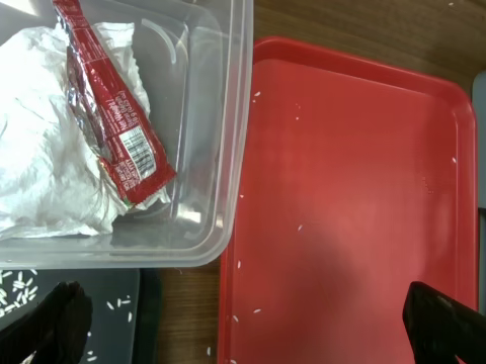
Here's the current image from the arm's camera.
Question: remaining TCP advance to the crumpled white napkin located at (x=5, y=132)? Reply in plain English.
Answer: In the pointing direction, the distance still to close between the jaws and the crumpled white napkin located at (x=5, y=132) is 3.6 inches.

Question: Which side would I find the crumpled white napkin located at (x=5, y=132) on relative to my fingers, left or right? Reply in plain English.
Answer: The side of the gripper that the crumpled white napkin located at (x=5, y=132) is on is the left.

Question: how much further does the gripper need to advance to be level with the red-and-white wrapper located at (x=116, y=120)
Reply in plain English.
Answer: Counting only the direction the gripper points, the red-and-white wrapper located at (x=116, y=120) is ahead of the jaw tips by 4.9 inches.

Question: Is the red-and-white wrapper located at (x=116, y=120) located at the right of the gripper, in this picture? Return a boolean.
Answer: false

